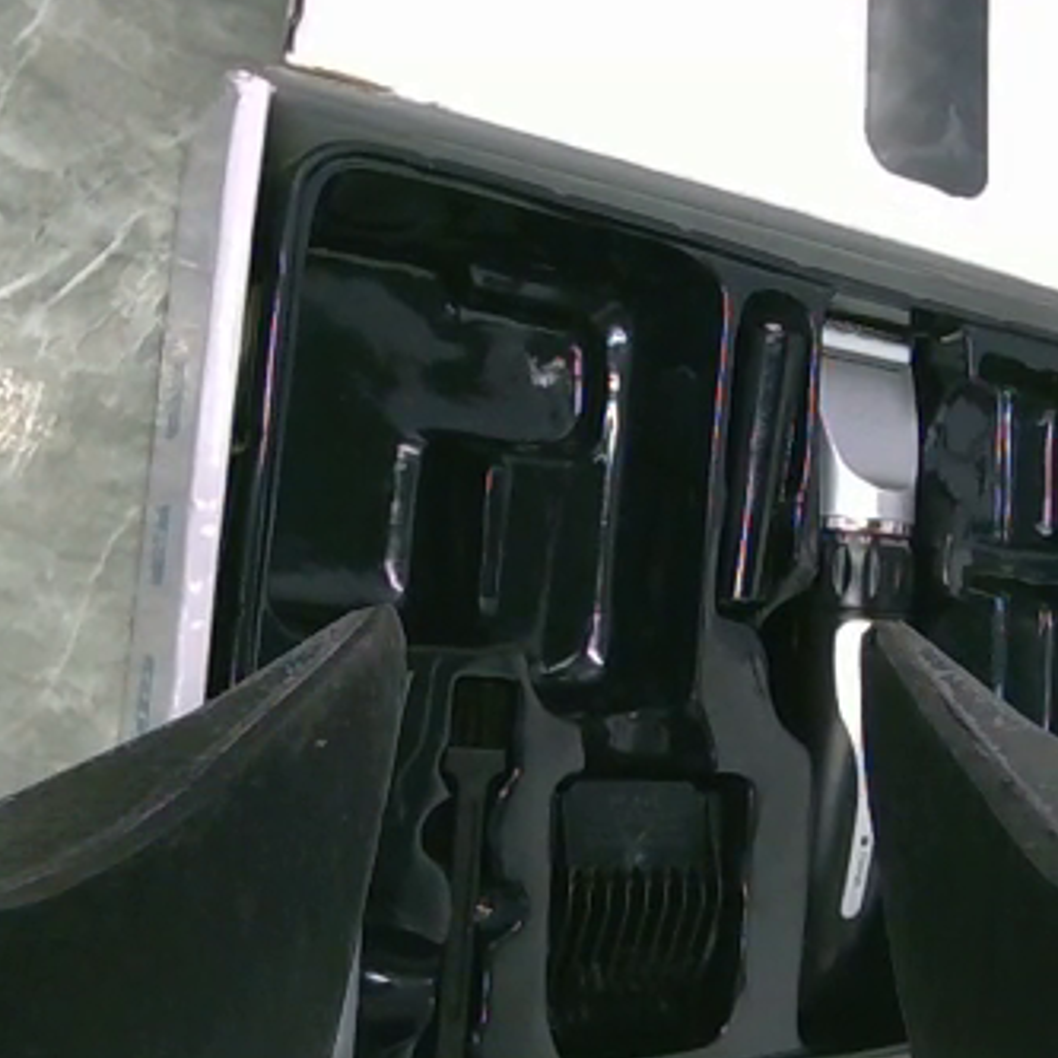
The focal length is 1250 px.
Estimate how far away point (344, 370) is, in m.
0.281
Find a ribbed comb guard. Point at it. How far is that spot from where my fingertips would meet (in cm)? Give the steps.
Where the fingertips would meet: at (628, 645), depth ≈ 14.9 cm
Ribbed comb guard: at (630, 910), depth ≈ 27.7 cm
Forward = object depth - fingertip depth = 27.7 - 14.9 = 12.8 cm
Right of the fingertips ≈ -0.5 cm
Down from the fingertips ≈ 7.4 cm
Total distance = sqrt(forward^2 + right^2 + down^2) = sqrt(12.8^2 + (-0.5)^2 + 7.4^2) = 14.8 cm
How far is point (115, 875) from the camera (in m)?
0.076
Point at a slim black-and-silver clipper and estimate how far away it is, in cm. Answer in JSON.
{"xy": [849, 506], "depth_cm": 32.0}
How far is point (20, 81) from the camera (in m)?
0.261
